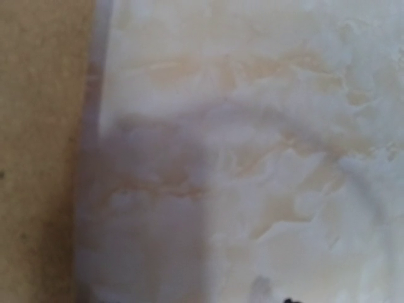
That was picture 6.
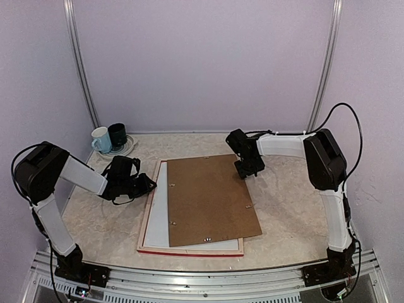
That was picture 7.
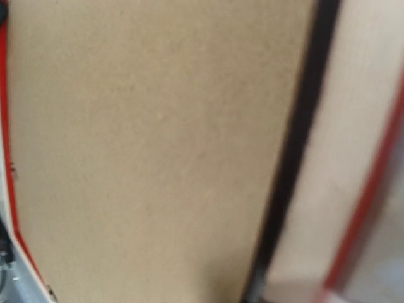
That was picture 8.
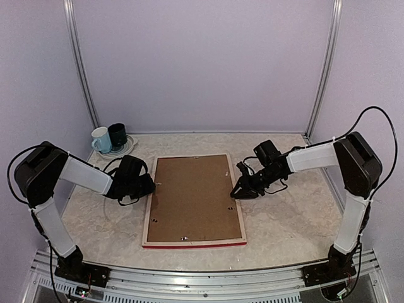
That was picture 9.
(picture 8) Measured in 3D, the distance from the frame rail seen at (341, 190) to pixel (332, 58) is 0.036 m.
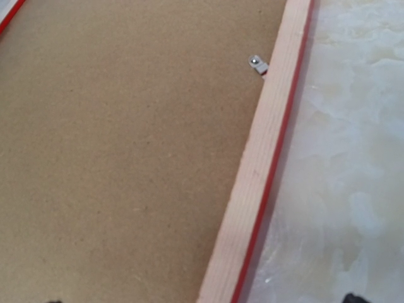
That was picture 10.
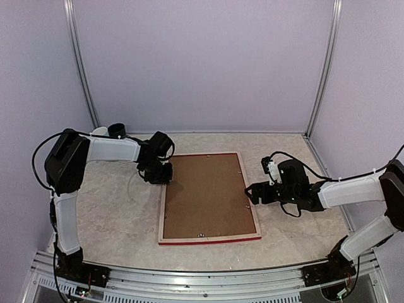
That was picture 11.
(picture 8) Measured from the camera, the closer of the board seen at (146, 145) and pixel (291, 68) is pixel (291, 68).
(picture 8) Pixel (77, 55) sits 0.163 m from the camera.
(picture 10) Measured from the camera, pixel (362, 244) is 0.146 m away.
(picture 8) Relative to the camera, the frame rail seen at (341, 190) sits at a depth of 0.086 m.
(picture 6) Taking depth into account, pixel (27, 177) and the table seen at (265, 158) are 0.080 m apart.
